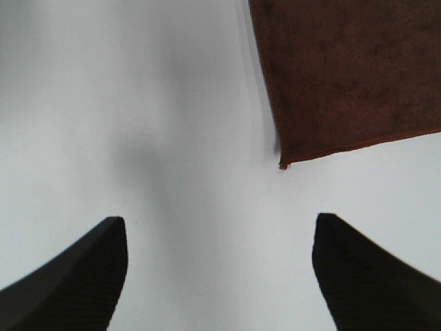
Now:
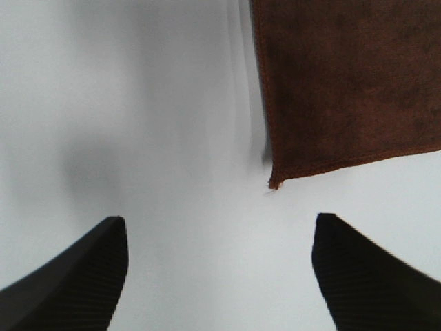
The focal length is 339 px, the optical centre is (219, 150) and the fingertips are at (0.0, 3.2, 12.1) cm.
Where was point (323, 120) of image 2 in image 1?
[317, 117]
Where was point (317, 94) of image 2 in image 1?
[310, 98]
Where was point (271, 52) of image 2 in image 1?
[273, 70]
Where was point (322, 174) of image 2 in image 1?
[321, 157]
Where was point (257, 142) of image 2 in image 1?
[268, 137]
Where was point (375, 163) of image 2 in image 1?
[364, 148]
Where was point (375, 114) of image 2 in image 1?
[358, 110]
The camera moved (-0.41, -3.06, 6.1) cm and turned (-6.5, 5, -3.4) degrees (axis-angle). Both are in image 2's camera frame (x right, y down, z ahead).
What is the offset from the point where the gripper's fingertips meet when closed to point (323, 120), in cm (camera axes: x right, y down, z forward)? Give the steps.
Match in image 1: (317, 117)
Lens distortion: small
Corrected for the turn = (317, 117) rotated by (6.5, -5, 3.4) degrees = (290, 84)
Disparity in y = 84 - 120 = -36 px
Pixels from centre = 84 - 150 = -66 px
Depth = (focal length × move down - pixels from centre × move ahead) / disparity = (339 × (-3.06) - (-66) × 6.1) / (-36) = (-1037.34 - (-402.6)) / (-36) = -634.74 / (-36) = 17.6 cm
Right of the camera = (x - centre x) × depth / focal length = (323 - 219) × 17.6 / 339 = 5.4 cm
Down from the camera = (y - centre y) × depth / focal length = (120 - 150) × 17.6 / 339 = -1.6 cm
From the fingertips = (right, down, depth) - fingertips = (5.4, -1.6, 17.6) - (0.0, 3.2, 12.1) = (5.4, -4.8, 5.5) cm
Between the fingers? no
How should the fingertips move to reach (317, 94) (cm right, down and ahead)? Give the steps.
Match in image 1: (310, 98)
Lens distortion: small
Corrected for the turn = (310, 98) rotated by (6.5, -5, 3.4) degrees = (285, 64)
Disparity in x = 285 - 317 = -32 px
Pixels from centre = 285 - 219 = 66 px
Depth = (focal length × move right - pixels from centre × move ahead) / disparity = (339 × (-0.41) - 66 × 6.1) / (-32) = (-138.99 - 402.6) / (-32) = -541.59 / (-32) = 16.9 cm
Right of the camera = (x - centre x) × depth / focal length = (317 - 219) × 16.9 / 339 = 4.9 cm
Down from the camera = (y - centre y) × depth / focal length = (94 - 150) × 16.9 / 339 = -2.8 cm
From the fingertips = (right, down, depth) - fingertips = (4.9, -2.8, 16.9) - (0.0, 3.2, 12.1) = (4.9, -6.0, 4.8) cm
Between the fingers? no
